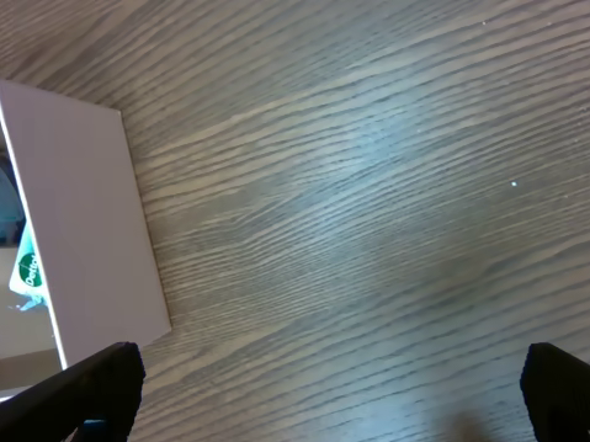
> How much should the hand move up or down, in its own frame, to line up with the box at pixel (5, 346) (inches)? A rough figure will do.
down 7
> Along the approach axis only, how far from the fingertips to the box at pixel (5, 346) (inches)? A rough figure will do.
8
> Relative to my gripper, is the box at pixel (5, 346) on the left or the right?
left
